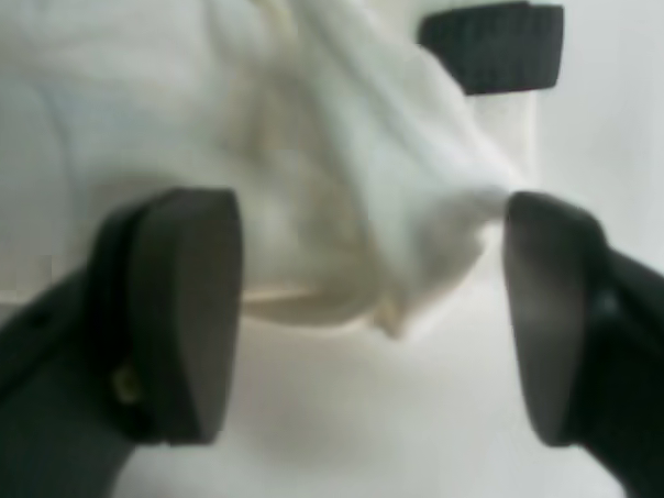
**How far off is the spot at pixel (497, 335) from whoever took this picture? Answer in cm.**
Approximately 16.1 cm

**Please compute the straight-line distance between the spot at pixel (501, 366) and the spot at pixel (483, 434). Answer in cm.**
Approximately 2.0 cm

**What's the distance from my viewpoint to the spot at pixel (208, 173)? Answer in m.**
Approximately 0.133 m

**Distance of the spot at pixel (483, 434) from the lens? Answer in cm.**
Approximately 16.5 cm

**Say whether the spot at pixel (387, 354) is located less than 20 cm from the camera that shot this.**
Yes

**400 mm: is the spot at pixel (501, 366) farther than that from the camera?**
No

